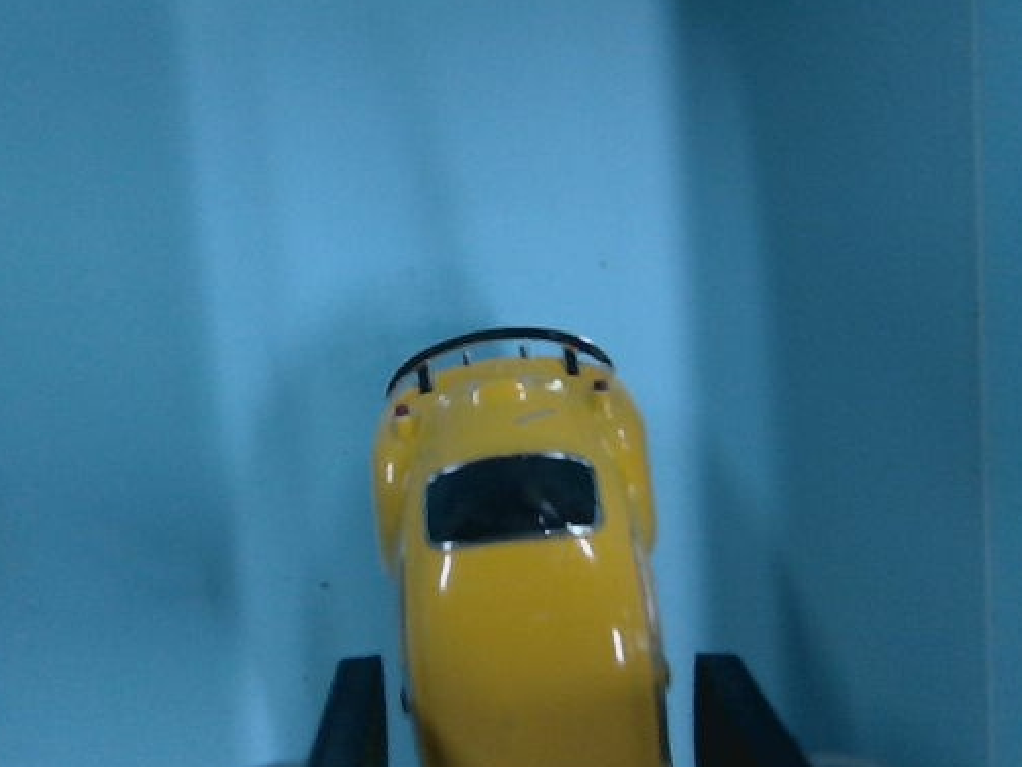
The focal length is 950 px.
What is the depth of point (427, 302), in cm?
19.7
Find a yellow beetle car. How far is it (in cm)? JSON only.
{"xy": [515, 498], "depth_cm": 13.9}
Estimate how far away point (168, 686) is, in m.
0.205
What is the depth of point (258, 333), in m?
0.198
